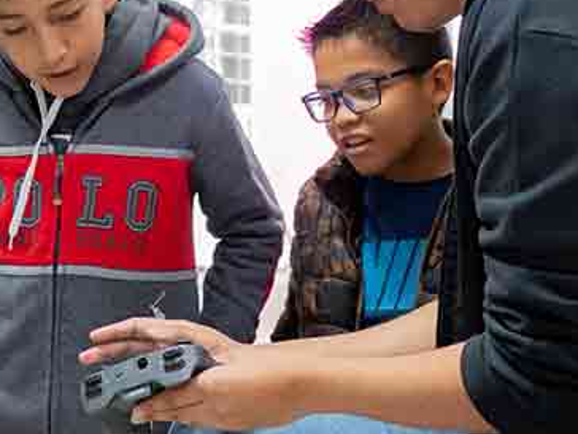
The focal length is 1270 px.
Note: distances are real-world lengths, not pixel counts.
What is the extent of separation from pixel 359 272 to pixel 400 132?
0.57ft

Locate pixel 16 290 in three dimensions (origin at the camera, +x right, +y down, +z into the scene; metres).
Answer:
(-0.31, 0.08, 1.45)

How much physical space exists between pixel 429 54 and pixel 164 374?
71 centimetres

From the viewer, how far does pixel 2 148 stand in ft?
4.89

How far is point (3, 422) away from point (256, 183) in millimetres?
403

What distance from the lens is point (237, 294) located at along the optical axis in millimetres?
1485

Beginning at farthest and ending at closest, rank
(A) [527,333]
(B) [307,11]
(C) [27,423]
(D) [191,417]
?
1. (B) [307,11]
2. (C) [27,423]
3. (D) [191,417]
4. (A) [527,333]

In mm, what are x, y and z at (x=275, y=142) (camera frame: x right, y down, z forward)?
(-83, -450, 7668)

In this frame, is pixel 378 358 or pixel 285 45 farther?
pixel 285 45

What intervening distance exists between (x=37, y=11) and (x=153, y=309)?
0.36 meters

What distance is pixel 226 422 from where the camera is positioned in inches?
39.0

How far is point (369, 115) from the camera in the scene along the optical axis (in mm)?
1508

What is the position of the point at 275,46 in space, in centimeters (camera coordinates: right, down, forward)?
(-8, -104, 774)

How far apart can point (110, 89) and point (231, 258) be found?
9.6 inches

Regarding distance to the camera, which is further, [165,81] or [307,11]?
[307,11]

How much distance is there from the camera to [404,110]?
1.52 m

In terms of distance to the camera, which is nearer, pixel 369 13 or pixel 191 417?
pixel 191 417

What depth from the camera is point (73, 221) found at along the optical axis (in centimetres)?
145

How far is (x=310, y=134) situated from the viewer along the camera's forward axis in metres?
7.55

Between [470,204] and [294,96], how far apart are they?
6.73 metres

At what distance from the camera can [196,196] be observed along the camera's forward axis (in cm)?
156

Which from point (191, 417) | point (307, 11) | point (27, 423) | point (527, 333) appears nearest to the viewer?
point (527, 333)

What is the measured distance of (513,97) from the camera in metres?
0.83
